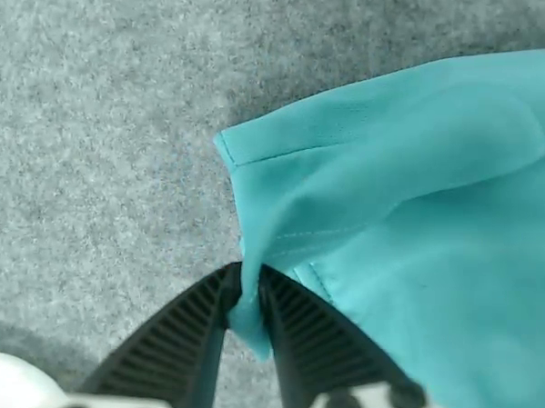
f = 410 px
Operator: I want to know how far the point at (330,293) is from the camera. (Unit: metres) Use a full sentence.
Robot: From the lens, the point at (330,293) is about 0.176 m away.
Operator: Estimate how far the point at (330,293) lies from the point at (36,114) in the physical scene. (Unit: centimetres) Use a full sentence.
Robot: The actual distance between the point at (36,114) and the point at (330,293) is close to 16.3 cm.
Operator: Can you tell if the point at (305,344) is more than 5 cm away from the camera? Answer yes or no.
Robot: Yes
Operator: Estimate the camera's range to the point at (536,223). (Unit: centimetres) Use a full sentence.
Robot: The point at (536,223) sits 15.8 cm from the camera.
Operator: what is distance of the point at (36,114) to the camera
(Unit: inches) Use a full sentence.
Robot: Looking through the camera, the point at (36,114) is about 7.9 in away.
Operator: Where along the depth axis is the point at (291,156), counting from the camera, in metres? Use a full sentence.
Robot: From the viewpoint of this photo, the point at (291,156) is 0.161 m away.
